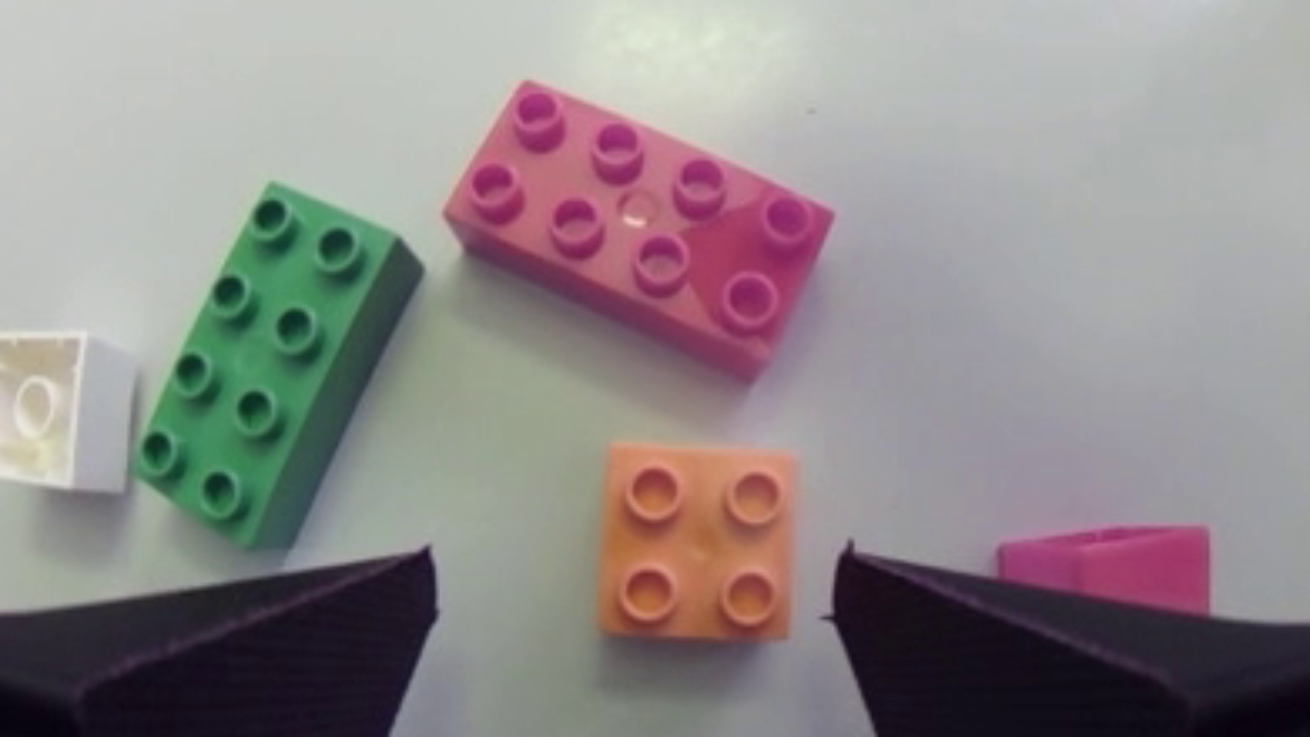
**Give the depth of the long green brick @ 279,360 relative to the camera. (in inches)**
4.9

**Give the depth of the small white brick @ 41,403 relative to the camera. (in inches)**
4.8

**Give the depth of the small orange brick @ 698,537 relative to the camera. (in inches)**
4.7

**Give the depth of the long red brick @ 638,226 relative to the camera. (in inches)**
5.1

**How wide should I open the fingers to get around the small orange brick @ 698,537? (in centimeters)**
3.0

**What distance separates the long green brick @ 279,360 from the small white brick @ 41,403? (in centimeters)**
6.0

